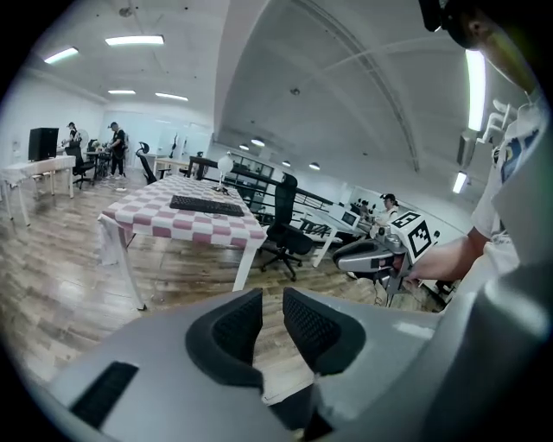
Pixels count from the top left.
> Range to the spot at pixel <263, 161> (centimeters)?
760.8 centimeters.
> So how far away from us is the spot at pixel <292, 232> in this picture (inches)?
56.1 inches.
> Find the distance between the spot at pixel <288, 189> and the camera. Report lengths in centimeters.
160.8 centimeters.
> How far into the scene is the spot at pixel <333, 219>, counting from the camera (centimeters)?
218.6 centimeters.
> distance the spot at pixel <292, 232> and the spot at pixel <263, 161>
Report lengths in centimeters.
736.0 centimeters.
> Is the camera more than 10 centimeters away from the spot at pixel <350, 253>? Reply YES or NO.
YES.
